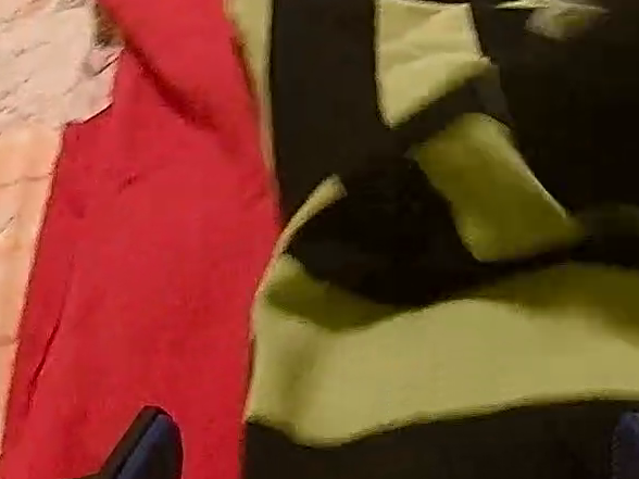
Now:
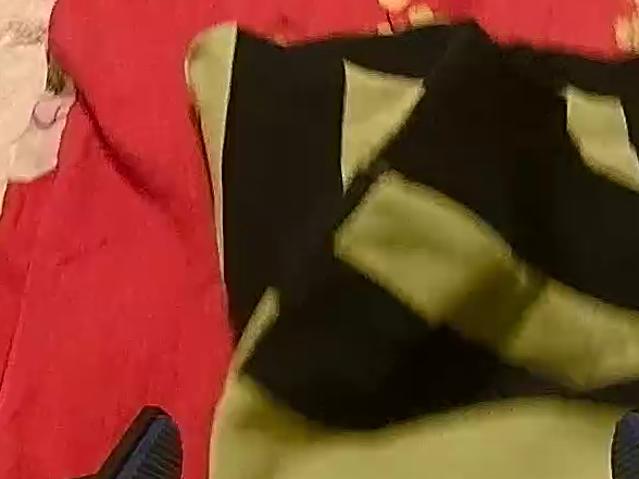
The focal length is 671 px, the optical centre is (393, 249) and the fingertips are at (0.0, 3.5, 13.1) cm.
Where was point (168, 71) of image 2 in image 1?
[210, 13]
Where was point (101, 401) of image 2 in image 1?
[159, 302]
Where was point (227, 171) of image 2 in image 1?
[273, 88]
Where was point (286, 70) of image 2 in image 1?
out of view
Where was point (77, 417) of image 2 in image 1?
[136, 319]
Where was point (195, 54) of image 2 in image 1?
out of view
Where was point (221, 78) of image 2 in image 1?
[262, 8]
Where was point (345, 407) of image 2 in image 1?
[386, 281]
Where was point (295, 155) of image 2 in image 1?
[334, 72]
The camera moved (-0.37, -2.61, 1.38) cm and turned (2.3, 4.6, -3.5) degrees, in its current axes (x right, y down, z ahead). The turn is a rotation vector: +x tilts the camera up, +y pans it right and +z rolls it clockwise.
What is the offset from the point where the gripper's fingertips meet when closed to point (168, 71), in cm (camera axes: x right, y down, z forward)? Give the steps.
Same point in image 1: (210, 13)
Lens distortion: too large to triangulate
Depth by eye ≈ 26.9 cm
Right of the camera ≈ -9.6 cm
Down from the camera ≈ -7.6 cm
From the fingertips = (right, down, depth) − fingertips = (-9.6, -7.6, 26.9) − (0.0, 3.5, 13.1) = (-9.6, -11.1, 13.8) cm
Between the fingers? no
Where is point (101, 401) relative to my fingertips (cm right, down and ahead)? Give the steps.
Same point in image 1: (159, 302)
Lens distortion: too large to triangulate
Depth by eye ≈ 19.0 cm
Right of the camera ≈ -9.0 cm
Down from the camera ≈ 4.7 cm
From the fingertips = (right, down, depth) − fingertips = (-9.0, 4.7, 19.0) − (0.0, 3.5, 13.1) = (-9.0, 1.2, 5.9) cm
Between the fingers? no
